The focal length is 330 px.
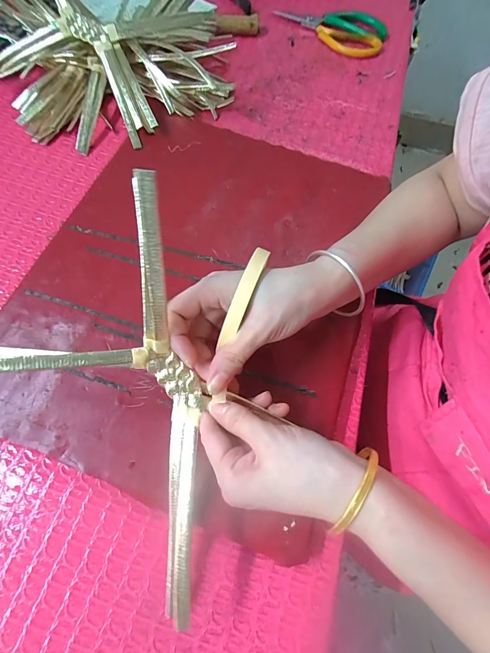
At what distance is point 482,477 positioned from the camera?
0.756ft

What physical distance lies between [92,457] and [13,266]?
21.9cm

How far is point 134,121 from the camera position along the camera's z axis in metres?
0.388

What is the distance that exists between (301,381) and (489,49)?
1676 mm

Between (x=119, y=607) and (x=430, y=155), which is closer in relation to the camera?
(x=119, y=607)

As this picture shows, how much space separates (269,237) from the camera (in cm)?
34.7

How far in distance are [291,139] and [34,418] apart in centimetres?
42.4

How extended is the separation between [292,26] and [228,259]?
1.515 feet

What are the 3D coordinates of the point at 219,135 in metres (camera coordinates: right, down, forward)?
(-0.031, -0.232, 0.408)

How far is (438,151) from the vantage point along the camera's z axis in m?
1.611

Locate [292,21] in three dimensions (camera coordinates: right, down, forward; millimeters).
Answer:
(76, -484, 540)

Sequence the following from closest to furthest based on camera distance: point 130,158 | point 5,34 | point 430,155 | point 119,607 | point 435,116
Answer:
point 119,607
point 130,158
point 5,34
point 435,116
point 430,155

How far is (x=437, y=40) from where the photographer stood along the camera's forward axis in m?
1.168

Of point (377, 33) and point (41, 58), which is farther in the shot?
point (377, 33)

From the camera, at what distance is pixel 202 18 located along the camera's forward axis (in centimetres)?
42.4

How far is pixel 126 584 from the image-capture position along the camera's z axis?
231 mm

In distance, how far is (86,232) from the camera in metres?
0.333

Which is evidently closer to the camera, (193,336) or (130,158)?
(193,336)

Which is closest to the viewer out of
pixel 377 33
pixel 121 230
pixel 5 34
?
pixel 121 230

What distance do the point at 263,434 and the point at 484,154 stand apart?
0.848 feet

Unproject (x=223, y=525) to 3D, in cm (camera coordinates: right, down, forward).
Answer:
(-1.6, 14.9, 23.9)

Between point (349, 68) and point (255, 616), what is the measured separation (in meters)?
0.675

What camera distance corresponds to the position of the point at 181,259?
32.7cm
